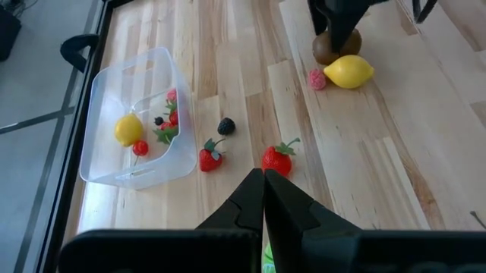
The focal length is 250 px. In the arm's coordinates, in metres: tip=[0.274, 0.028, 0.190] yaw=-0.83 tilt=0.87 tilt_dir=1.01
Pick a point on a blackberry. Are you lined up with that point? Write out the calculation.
Blackberry: pixel (225, 126)
Where the gripper would land, going straight down: (309, 233)
Error right in the image ≈ -0.097 m
Error up in the image ≈ 0.144 m
Image right, in the arm's axes = (cos(yaw), sin(yaw)) = (cos(-0.83), sin(-0.83)) = (0.675, -0.738)
Image up, in the arm's axes = (-sin(yaw), cos(yaw)) = (0.738, 0.675)
Move = error right × image right + error up × image up = -0.097 × (0.675, -0.738) + 0.144 × (0.738, 0.675) = (0.041, 0.169) m
Goal = tip + move = (0.274, 0.028) + (0.041, 0.169) = (0.315, 0.197) m
Length of the move = √(0.041² + 0.169²) = 0.174 m
Lined up (within 0.02 m)? 0.174 ≥ 0.02, so no
